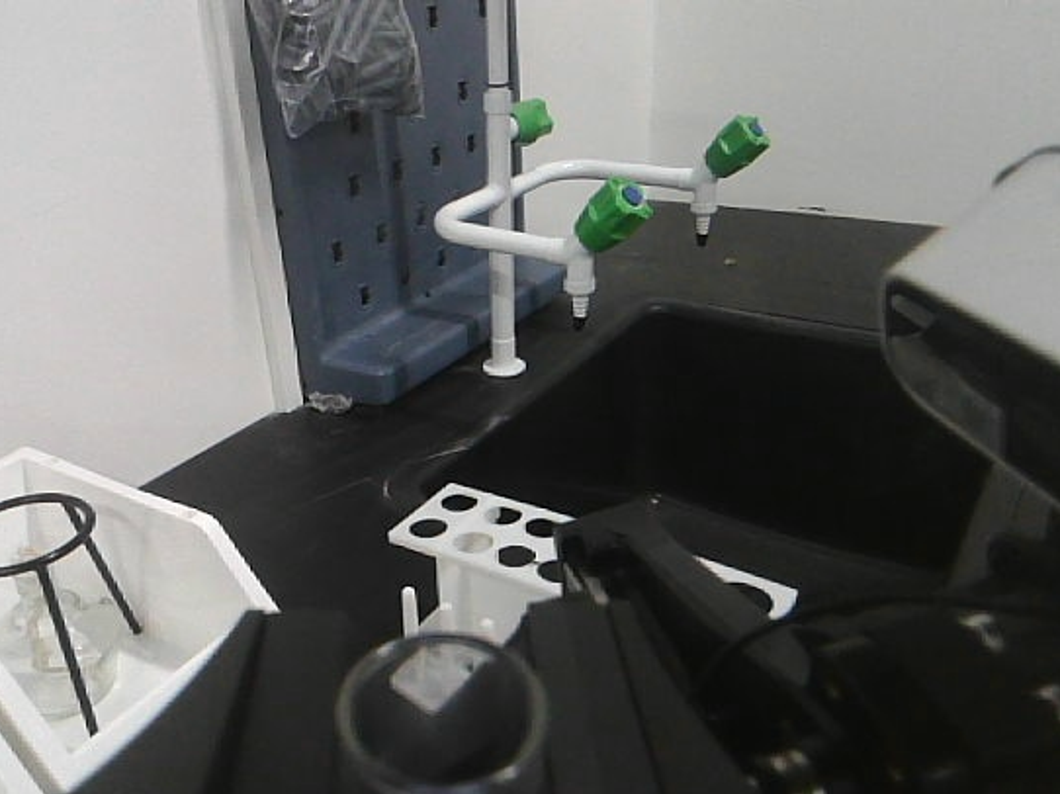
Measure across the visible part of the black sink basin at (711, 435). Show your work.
Physical size: about 22.5 cm
Opposite edges: (700, 508), (731, 313)
Apparent size = sqrt((731 - 700)^2 + (508 - 313)^2) = 197 px
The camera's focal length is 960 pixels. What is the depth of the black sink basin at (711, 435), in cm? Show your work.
Depth = focal length * physical size / apparent size = 960 * 22.5 / 197 = 109.6 cm
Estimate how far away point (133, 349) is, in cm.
80.0
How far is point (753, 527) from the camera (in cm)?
105.2
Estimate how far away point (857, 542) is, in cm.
100.4
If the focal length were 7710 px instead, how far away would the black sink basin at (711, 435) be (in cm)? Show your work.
Depth = focal length * physical size / apparent size = 7710 * 22.5 / 197 = 880.6 cm
